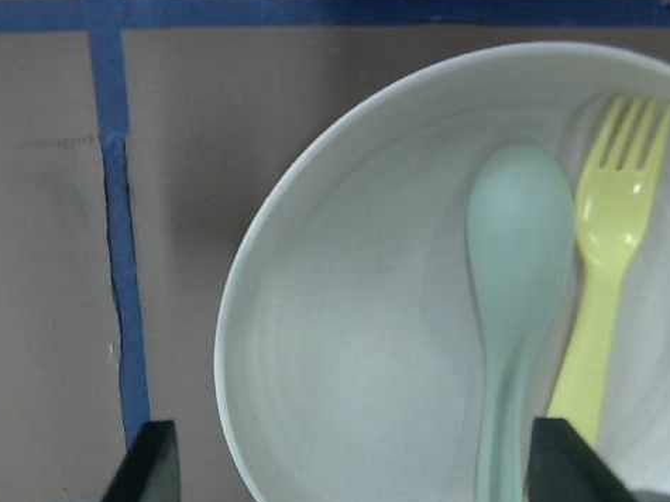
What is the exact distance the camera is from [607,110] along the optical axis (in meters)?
0.216

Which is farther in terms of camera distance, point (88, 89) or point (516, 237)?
point (516, 237)

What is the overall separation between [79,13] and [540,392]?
20.5cm

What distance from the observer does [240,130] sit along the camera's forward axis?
0.212 m

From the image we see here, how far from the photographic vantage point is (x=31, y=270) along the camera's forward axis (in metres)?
0.217

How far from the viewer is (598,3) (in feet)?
0.701

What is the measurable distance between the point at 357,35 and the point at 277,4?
0.026m

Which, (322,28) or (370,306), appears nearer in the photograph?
(322,28)

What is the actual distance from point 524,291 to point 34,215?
16.8cm

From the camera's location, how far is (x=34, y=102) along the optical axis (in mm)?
203

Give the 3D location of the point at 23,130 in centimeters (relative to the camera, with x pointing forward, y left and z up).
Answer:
(20.4, 9.8, 3.8)

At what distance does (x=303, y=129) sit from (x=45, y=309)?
0.107m

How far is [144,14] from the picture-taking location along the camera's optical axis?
0.655 ft

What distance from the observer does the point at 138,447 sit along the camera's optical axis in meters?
0.129

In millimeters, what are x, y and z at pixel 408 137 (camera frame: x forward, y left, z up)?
(219, -24, 37)

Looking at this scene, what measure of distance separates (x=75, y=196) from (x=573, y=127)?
0.542ft

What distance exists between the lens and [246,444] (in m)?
0.220

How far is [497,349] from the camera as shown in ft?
0.794

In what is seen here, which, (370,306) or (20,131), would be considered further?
(370,306)

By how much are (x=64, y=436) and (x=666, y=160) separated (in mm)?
232

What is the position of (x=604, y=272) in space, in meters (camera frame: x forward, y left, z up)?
(0.226, -0.090, -0.007)
